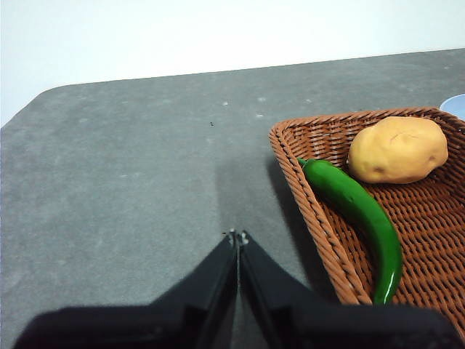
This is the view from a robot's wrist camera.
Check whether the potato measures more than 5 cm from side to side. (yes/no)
yes
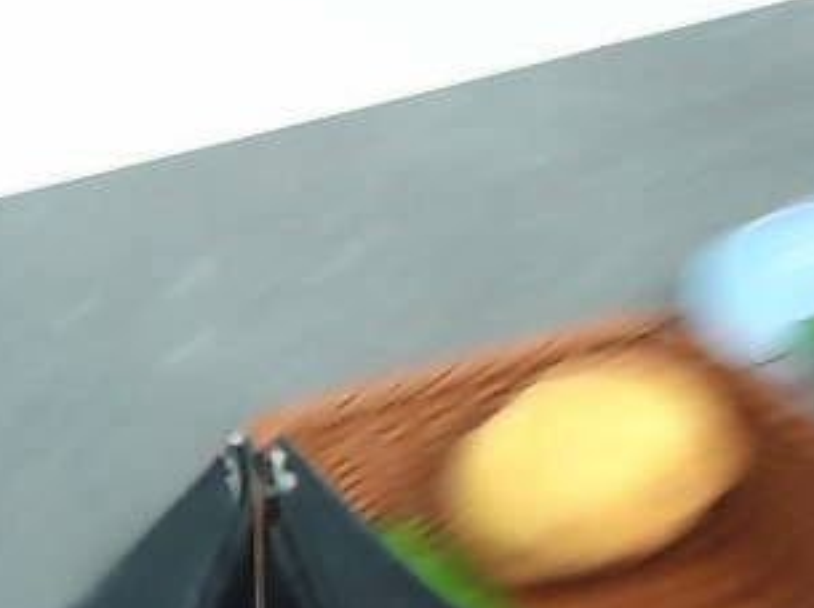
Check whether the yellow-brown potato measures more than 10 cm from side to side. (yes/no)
no
